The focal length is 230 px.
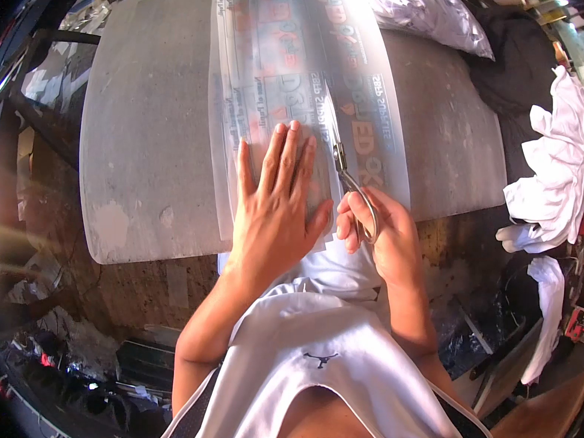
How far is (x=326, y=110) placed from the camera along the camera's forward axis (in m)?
0.282

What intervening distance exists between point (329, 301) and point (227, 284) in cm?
24.0

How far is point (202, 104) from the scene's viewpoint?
271mm

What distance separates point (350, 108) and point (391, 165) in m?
0.102

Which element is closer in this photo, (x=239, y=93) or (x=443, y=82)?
(x=239, y=93)

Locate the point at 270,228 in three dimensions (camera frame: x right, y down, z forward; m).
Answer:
(-0.025, 0.010, 0.264)

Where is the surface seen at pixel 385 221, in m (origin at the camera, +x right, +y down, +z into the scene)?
(0.107, 0.003, 0.251)

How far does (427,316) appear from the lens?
0.926 ft

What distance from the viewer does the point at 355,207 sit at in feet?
0.812

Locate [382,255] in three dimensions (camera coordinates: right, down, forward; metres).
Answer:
(0.101, 0.041, 0.242)

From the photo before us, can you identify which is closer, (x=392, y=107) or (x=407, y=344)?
(x=392, y=107)

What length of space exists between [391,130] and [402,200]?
0.105 metres

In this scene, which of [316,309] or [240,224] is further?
[316,309]

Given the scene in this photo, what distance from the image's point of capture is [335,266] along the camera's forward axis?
0.488m

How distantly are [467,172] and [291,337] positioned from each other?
437mm

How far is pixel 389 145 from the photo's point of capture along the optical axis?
30.5cm

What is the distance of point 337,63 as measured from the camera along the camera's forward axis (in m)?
0.283

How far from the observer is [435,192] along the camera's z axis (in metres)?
0.326

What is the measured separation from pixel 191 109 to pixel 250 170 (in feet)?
0.415

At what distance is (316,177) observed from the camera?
0.303 metres

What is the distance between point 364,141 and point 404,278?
19.4 centimetres
